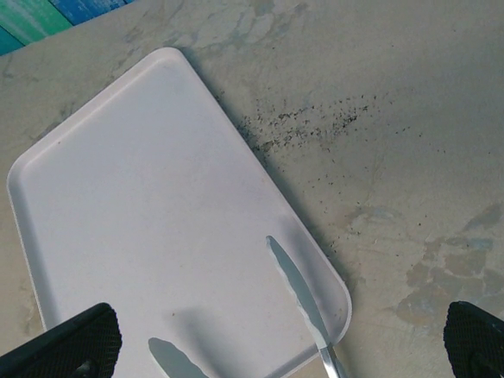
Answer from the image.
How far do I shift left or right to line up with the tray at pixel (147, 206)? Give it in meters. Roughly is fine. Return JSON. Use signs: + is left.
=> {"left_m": 0.14}
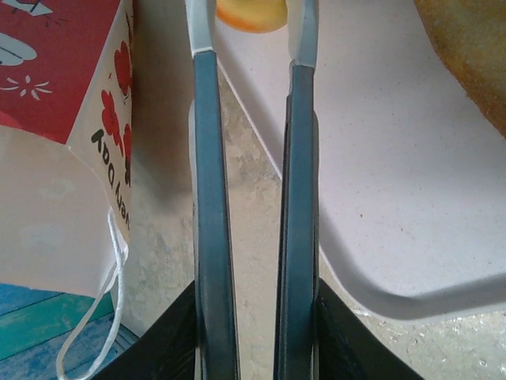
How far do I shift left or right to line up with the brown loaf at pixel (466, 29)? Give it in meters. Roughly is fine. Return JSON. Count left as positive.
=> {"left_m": -0.06}
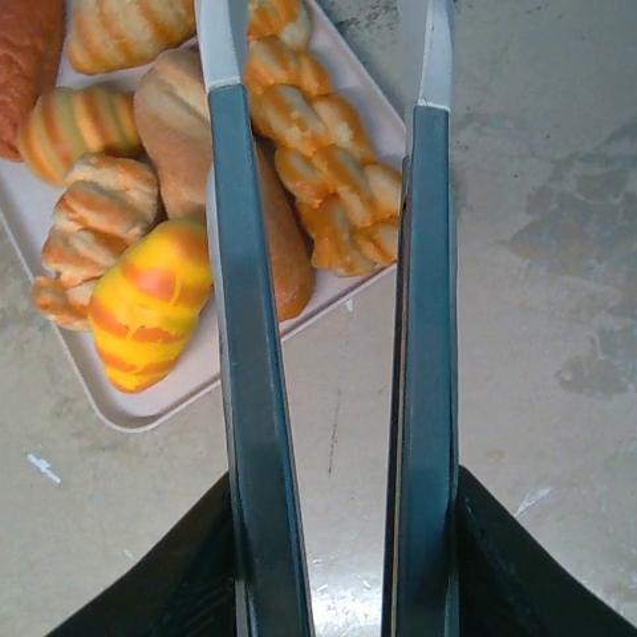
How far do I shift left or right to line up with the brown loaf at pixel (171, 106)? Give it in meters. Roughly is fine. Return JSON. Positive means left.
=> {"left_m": 0.11}
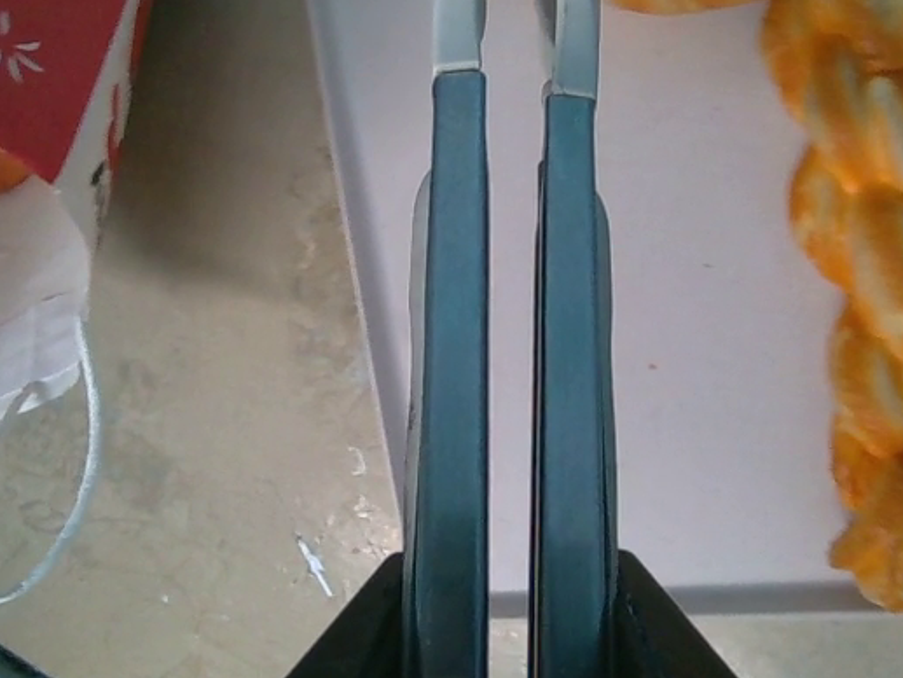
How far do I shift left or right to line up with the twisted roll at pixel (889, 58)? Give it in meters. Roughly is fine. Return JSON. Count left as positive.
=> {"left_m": -0.12}
